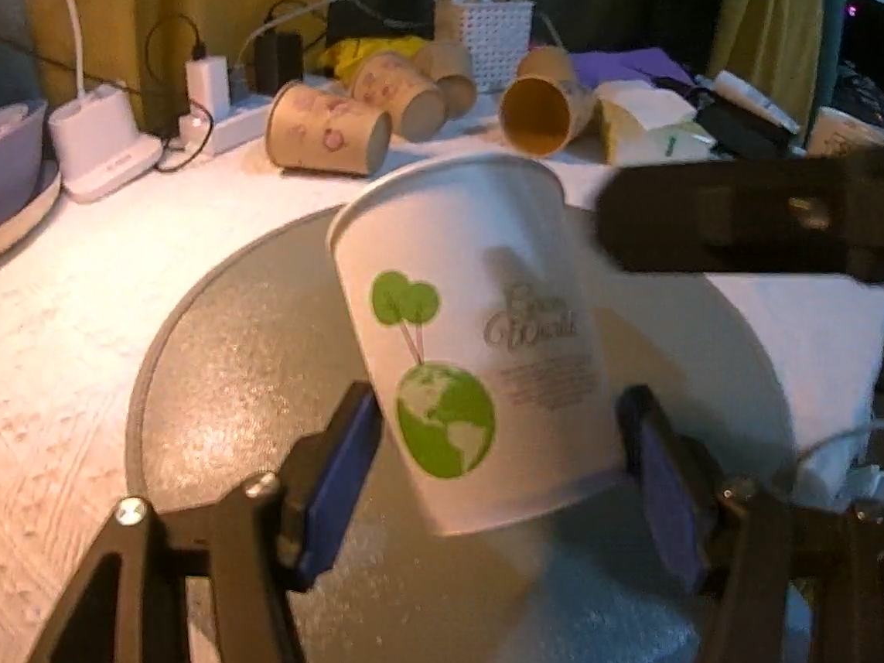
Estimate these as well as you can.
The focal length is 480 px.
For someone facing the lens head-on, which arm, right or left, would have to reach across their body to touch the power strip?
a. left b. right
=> a
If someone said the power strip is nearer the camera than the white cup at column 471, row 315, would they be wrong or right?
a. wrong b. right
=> a
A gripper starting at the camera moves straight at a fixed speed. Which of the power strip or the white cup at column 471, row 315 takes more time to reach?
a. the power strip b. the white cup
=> a
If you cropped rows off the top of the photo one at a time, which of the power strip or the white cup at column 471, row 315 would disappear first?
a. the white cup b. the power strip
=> b
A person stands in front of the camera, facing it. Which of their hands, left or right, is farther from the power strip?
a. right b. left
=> b
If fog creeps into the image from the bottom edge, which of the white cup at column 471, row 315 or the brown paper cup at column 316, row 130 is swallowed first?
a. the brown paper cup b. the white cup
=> b
